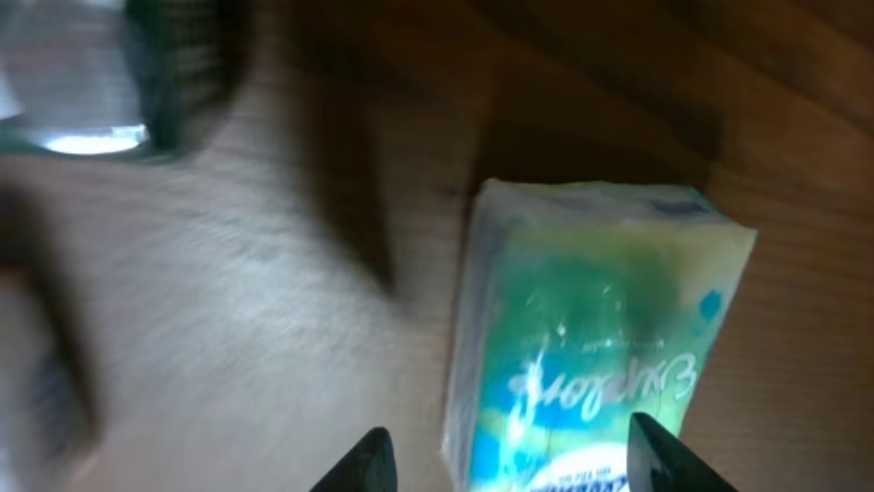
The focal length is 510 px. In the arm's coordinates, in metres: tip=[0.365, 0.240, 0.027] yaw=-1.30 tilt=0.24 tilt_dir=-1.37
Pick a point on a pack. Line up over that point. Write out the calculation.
Pack: at (588, 378)
Spot straight below the gripper: (495, 466)
Gap right in the image ≈ 0.017 m
Gap up in the image ≈ 0.017 m
Image right, in the arm's axes = (cos(yaw), sin(yaw)) = (cos(-1.30), sin(-1.30)) = (0.267, -0.964)
Image up, in the arm's axes = (-sin(yaw), cos(yaw)) = (0.964, 0.267)
Move = gap right × image right + gap up × image up = 0.017 × (0.267, -0.964) + 0.017 × (0.964, 0.267) = (0.021, -0.012) m
New position = tip + move = (0.365, 0.240) + (0.021, -0.012) = (0.386, 0.228) m
Length of the move = √(0.021² + (-0.012)²) = 0.024 m
Lined up already (within 0.02 m)? 0.024 ≥ 0.02, so no
